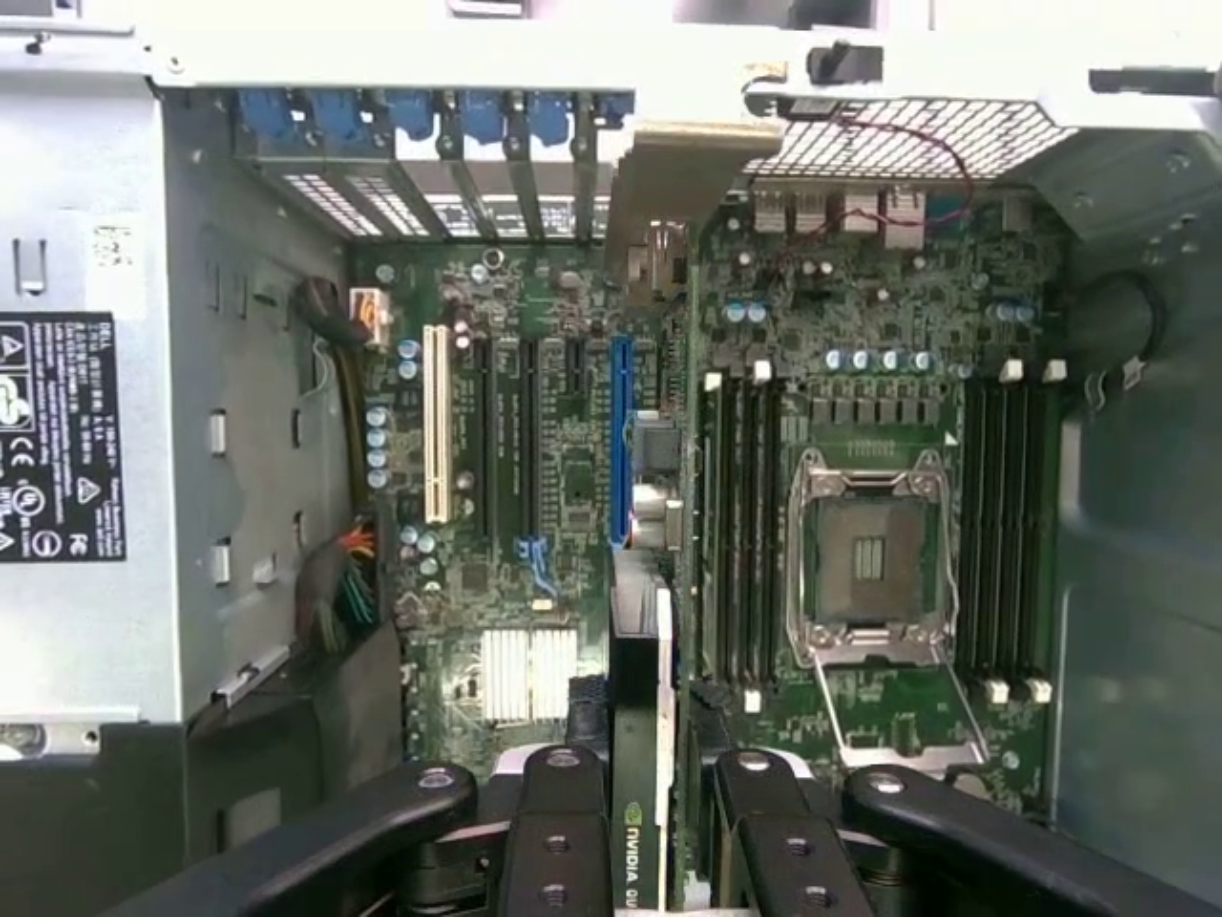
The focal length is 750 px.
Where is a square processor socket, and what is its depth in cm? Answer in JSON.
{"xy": [875, 572], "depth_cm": 34.9}
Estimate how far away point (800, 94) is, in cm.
19.0
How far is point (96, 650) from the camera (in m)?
0.196
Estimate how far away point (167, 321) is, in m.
0.192
